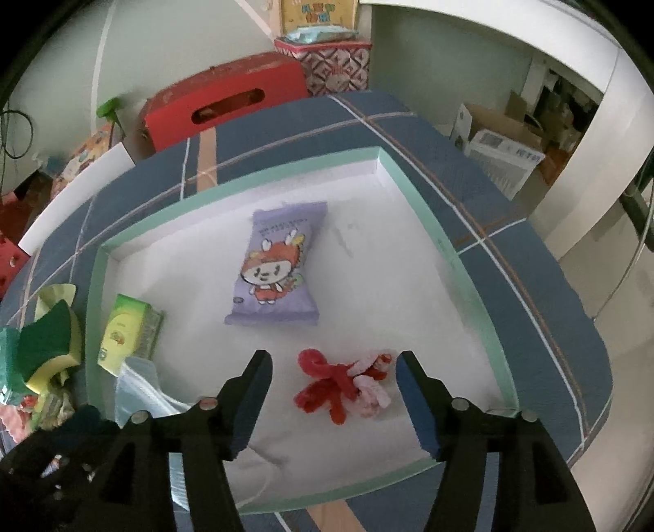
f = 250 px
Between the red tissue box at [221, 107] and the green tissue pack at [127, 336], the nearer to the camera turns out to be the green tissue pack.
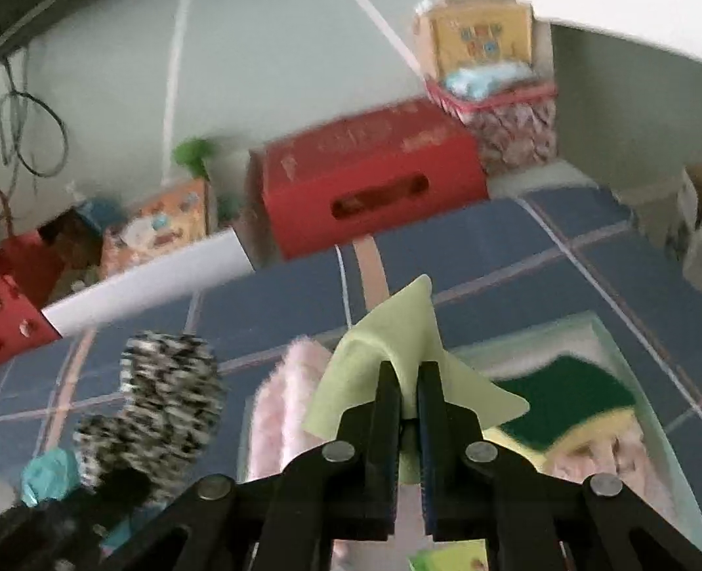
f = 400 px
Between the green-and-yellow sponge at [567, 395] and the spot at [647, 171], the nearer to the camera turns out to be the green-and-yellow sponge at [567, 395].
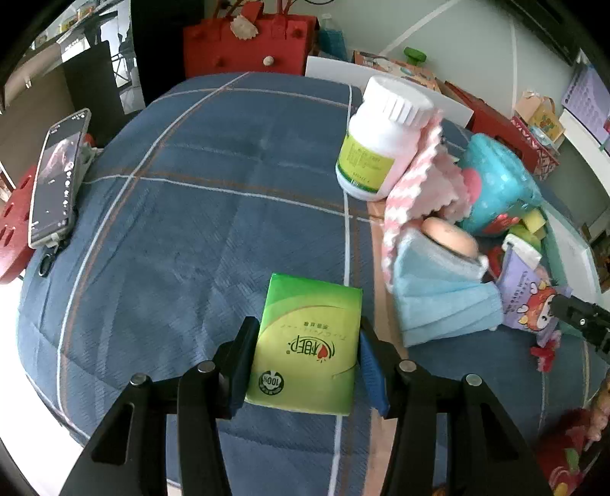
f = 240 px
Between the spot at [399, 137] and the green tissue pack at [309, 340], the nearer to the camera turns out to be the green tissue pack at [309, 340].
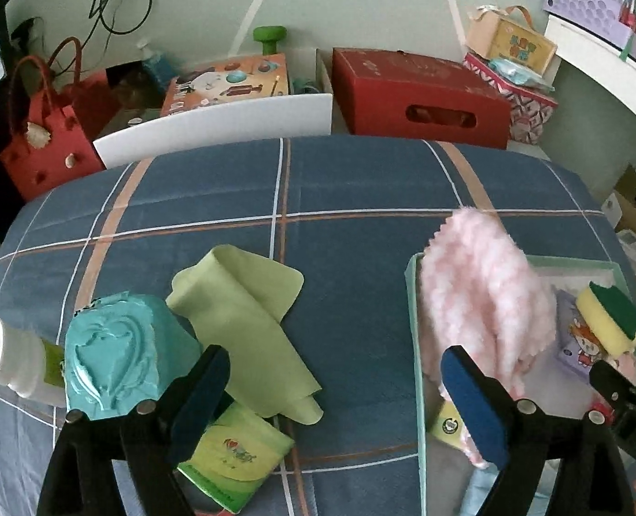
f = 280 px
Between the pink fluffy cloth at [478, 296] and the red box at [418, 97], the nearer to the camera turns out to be the pink fluffy cloth.
